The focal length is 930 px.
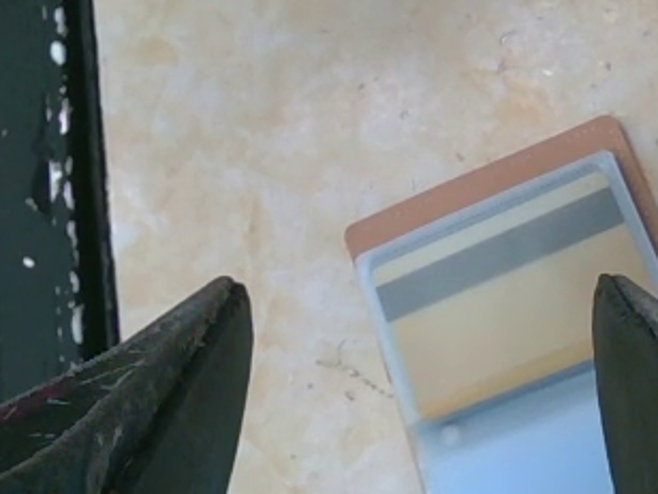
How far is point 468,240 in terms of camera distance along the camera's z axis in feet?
0.993

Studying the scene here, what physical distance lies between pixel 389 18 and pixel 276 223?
9.0 centimetres

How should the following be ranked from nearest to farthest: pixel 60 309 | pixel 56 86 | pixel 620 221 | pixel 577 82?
pixel 620 221 → pixel 577 82 → pixel 60 309 → pixel 56 86

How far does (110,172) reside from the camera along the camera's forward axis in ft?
1.304

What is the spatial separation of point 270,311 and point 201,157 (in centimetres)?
7.2

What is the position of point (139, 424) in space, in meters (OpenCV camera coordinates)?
(-0.019, 0.018, 0.098)

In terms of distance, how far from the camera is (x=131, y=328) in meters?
0.377

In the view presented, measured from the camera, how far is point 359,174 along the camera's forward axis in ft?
1.126

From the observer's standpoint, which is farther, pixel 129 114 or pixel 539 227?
pixel 129 114

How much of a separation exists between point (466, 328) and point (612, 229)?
56mm

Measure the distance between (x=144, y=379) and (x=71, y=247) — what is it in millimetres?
306

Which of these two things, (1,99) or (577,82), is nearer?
(577,82)

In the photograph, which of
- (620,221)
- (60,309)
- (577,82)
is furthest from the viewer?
(60,309)

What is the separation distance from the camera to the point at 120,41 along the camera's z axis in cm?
41.1

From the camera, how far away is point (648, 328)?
0.116m

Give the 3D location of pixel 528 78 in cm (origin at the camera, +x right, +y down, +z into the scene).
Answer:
(7.1, -6.0, 32.0)

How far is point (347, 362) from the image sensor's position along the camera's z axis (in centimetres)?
33.1

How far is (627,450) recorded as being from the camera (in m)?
0.123

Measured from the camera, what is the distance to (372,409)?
32.3 cm

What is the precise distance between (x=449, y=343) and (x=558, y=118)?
0.282ft

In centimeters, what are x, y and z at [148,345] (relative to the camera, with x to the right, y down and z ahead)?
(-2.1, 1.1, 11.5)

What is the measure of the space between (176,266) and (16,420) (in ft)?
0.920

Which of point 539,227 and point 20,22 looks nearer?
point 539,227
